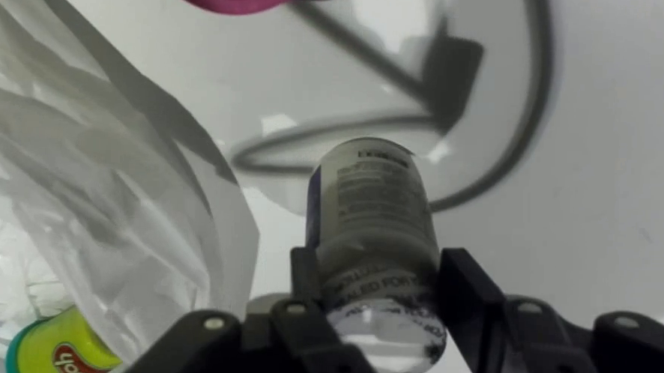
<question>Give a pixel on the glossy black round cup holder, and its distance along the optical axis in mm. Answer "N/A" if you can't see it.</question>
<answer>N/A</answer>
